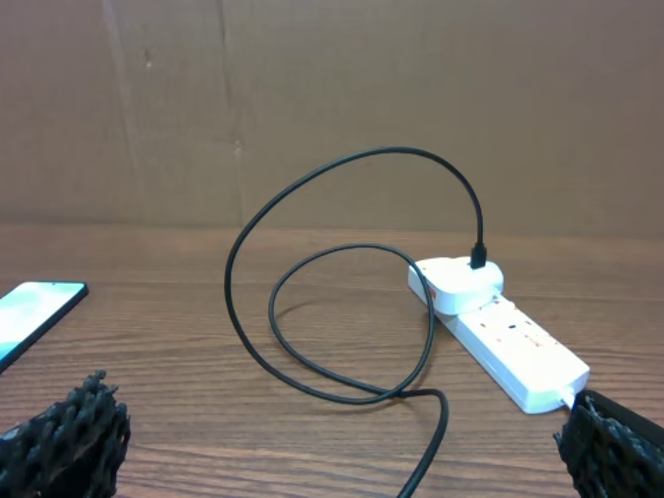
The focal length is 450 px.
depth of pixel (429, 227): 25 inches
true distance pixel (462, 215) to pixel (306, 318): 12 inches
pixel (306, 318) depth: 17 inches
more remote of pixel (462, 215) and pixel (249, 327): pixel (462, 215)
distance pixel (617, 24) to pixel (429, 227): 13 inches
